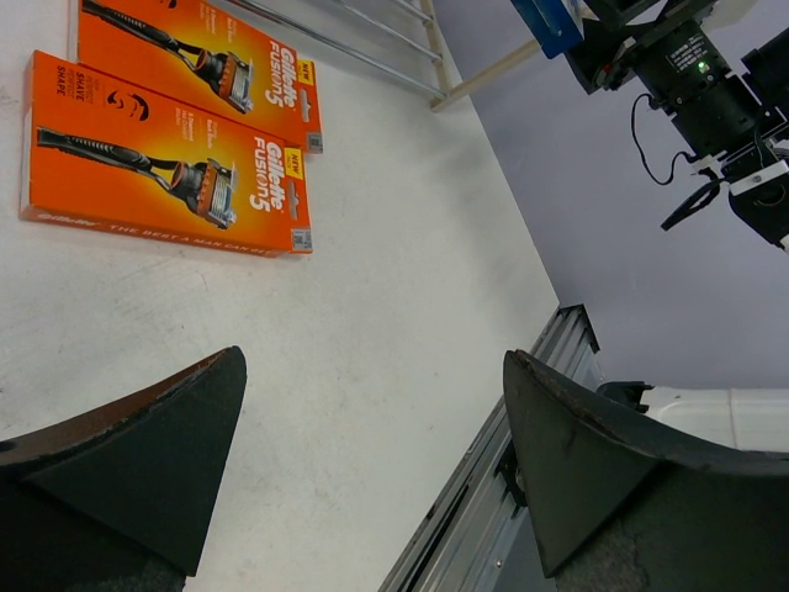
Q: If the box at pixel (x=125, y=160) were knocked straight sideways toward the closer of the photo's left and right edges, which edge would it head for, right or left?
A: left
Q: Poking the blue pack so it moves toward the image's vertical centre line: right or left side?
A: right
